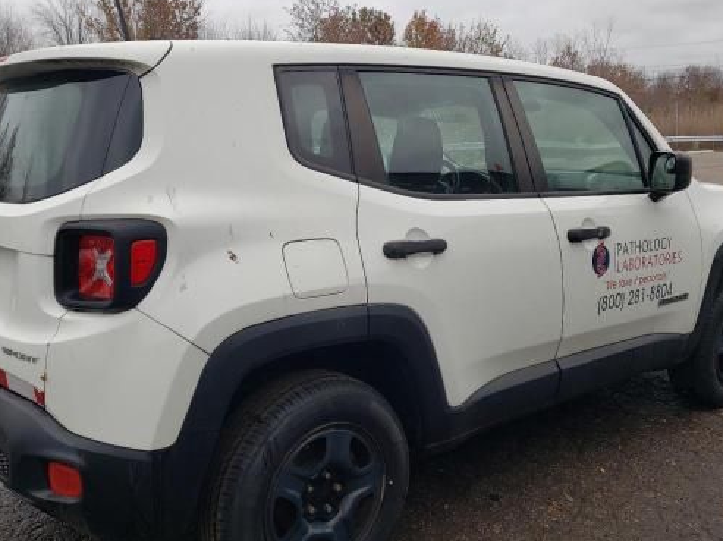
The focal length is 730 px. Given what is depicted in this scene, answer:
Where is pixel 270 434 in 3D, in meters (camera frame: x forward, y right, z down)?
(2.19, -0.27, 0.49)

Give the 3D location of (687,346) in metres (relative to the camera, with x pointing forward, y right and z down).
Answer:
(3.75, 1.64, 0.38)

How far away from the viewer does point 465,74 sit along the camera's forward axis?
2.96 meters

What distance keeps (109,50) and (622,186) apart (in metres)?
2.34

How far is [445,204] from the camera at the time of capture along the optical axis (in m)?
2.66

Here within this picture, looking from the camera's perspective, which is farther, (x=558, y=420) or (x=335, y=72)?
(x=558, y=420)

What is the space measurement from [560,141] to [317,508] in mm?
1893

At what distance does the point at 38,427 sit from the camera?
2041mm

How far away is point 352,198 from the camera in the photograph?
2405 mm

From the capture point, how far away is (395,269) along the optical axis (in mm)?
2439

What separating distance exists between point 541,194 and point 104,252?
1.80 m

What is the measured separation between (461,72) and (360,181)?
80 centimetres

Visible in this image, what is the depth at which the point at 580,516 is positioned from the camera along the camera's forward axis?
9.77 ft

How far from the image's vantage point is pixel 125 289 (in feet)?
6.49

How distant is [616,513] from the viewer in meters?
3.00

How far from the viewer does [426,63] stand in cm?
283

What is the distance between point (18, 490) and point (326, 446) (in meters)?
0.93

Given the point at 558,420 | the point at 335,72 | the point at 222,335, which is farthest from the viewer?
the point at 558,420

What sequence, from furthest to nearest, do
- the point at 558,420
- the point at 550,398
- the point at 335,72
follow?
the point at 558,420 > the point at 550,398 > the point at 335,72

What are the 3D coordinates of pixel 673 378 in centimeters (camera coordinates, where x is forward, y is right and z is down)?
(403, 170, 59)

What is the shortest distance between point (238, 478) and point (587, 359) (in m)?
1.73

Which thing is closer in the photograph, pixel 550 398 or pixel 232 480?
pixel 232 480

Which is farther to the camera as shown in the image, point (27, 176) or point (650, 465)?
point (650, 465)
